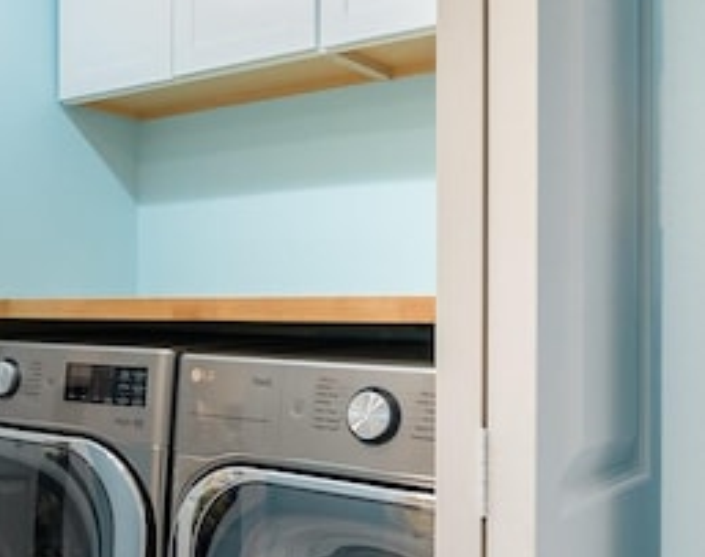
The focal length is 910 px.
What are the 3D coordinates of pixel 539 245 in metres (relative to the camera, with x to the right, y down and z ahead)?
(0.15, -0.03, 0.75)

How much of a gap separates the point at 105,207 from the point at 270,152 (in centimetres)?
56

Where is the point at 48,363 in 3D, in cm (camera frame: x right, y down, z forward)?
(-58, 16, 171)

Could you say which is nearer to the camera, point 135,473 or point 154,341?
point 135,473

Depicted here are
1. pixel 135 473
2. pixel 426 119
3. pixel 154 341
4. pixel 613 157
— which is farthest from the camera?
pixel 426 119

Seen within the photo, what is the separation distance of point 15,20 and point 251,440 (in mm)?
1666

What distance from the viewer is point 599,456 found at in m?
0.89

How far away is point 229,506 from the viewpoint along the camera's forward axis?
1.40m

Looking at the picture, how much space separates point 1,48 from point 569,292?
2.11 m

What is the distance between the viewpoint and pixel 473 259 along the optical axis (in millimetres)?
778

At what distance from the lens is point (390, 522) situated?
4.05 ft

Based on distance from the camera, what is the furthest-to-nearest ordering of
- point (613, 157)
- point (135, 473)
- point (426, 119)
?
point (426, 119), point (135, 473), point (613, 157)

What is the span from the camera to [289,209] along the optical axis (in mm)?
2476

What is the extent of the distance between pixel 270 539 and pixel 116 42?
1.59m

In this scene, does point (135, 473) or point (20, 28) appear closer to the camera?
point (135, 473)

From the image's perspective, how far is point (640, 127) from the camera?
988 millimetres

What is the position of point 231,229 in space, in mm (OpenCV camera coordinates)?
(-344, -137, 2599)

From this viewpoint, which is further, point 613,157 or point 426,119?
point 426,119

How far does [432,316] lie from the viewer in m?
1.26

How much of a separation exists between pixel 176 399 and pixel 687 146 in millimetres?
901

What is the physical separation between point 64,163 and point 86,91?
0.73ft

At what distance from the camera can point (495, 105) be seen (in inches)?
30.4

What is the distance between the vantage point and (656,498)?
100 cm
